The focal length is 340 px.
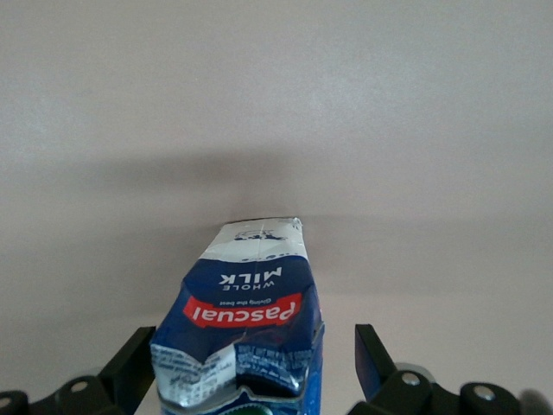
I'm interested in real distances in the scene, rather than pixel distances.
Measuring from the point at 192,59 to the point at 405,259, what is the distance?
0.263 metres

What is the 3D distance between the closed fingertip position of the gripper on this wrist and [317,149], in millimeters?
179

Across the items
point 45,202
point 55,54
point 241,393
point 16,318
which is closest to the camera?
point 241,393

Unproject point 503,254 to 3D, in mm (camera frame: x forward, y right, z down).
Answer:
(320, 217, 44)

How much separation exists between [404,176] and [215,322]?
233mm

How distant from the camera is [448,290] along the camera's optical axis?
328 mm

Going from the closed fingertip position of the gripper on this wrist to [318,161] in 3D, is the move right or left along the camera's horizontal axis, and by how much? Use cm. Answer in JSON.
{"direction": "right", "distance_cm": 4.6}

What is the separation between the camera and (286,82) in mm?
282

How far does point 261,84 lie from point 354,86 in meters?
0.079

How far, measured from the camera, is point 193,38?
274mm

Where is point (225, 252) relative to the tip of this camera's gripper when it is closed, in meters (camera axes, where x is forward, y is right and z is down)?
(0.052, -0.024, -0.032)

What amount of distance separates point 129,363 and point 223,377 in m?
0.037

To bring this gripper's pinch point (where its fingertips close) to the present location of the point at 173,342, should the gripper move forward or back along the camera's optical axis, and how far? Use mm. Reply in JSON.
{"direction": "back", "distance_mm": 48}

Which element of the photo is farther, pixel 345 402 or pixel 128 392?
pixel 345 402

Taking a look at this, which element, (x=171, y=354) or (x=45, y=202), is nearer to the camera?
(x=171, y=354)

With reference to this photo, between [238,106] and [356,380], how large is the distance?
299 mm

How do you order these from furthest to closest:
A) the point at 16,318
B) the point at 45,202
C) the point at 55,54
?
the point at 16,318
the point at 45,202
the point at 55,54

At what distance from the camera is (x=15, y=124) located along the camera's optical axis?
0.939 ft

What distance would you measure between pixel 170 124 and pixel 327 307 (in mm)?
225

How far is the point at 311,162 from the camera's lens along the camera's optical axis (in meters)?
0.298

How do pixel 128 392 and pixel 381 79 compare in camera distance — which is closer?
pixel 128 392

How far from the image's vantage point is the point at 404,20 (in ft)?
0.895

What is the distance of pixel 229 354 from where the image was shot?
11.0cm

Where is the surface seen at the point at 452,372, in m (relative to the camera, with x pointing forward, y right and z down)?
(0.349, 0.183, 0.172)

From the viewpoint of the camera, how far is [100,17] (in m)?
0.269

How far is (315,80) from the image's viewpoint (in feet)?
0.927

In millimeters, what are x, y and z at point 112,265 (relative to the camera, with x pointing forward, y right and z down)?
(316, -158, 54)
